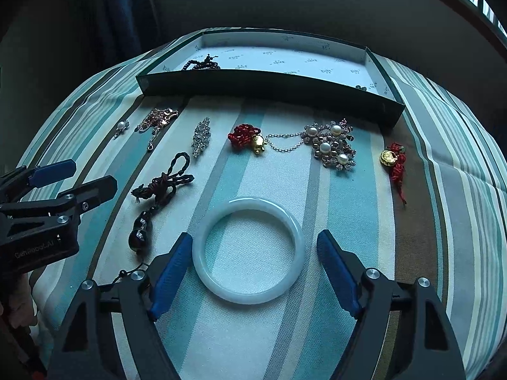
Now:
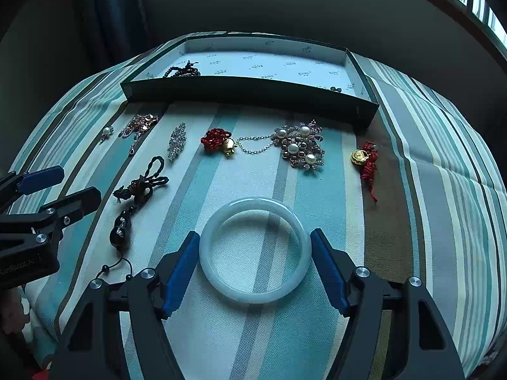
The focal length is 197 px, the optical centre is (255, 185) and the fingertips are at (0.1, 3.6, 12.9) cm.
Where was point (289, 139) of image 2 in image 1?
[321, 137]
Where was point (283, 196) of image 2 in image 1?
[317, 197]
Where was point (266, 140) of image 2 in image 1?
[296, 138]
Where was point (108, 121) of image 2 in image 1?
[123, 116]
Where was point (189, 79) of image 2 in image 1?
[211, 73]
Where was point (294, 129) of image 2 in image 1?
[325, 128]
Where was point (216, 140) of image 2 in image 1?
[245, 137]
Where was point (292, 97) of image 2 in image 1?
[318, 94]
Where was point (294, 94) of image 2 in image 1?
[320, 90]
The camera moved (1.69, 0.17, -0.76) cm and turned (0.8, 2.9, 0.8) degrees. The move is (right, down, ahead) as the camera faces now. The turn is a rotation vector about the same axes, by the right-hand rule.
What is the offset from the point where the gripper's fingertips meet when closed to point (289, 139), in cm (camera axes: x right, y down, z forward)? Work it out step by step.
Match in image 1: (321, 137)
Lens distortion: too large to triangulate
Depth by eye ≈ 16.8 cm
Right of the camera ≈ 3.1 cm
Down from the camera ≈ -4.1 cm
From the fingertips = (right, down, depth) − fingertips = (3.1, -4.1, 16.8) − (0.1, 3.6, 12.9) = (3.0, -7.7, 3.9) cm
Between the fingers? no
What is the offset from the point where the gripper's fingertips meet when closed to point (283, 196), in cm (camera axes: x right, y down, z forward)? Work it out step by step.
Match in image 1: (317, 197)
Lens distortion: too large to triangulate
Depth by eye ≈ 14.8 cm
Right of the camera = (x − centre x) × depth ÷ focal length = (283 − 255) × 14.8 ÷ 197 = 2.1 cm
Down from the camera = (y − centre y) × depth ÷ focal length = (196 − 185) × 14.8 ÷ 197 = 0.8 cm
From the fingertips = (right, down, depth) − fingertips = (2.1, 0.8, 14.8) − (0.1, 3.6, 12.9) = (2.0, -2.8, 1.9) cm
Between the fingers? no
